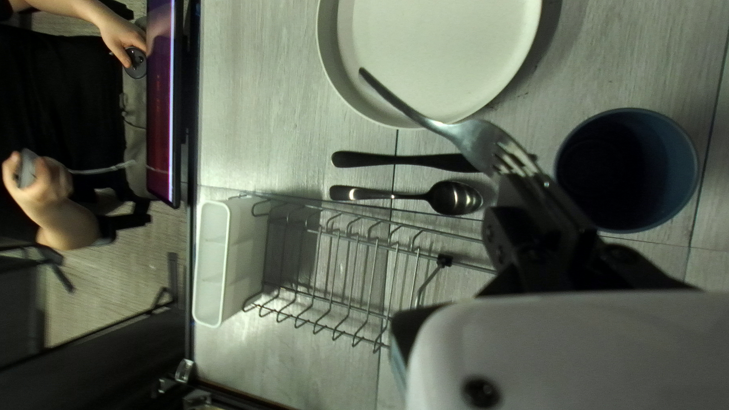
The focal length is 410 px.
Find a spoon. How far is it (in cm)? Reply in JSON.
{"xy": [452, 197], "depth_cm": 45.2}
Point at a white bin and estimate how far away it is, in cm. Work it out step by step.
Pixel: (231, 231)
Endpoints: (225, 319), (234, 198)
Apparent span = √((234 − 225)² + (319 − 198)²) = 121 px
Physical span ≈ 14.9 cm
Distance = focal length × physical span ÷ apparent span = 410 × 14.9 ÷ 121 = 50.5 cm
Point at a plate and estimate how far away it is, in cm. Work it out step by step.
Pixel: (441, 49)
Endpoints: (322, 64), (521, 64)
Apparent span = 521 − 322 = 199 px
Physical span ≈ 22.6 cm
Distance = focal length × physical span ÷ apparent span = 410 × 22.6 ÷ 199 = 46.6 cm
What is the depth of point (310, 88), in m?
0.534
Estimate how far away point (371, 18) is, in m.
0.492
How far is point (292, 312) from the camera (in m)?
0.576
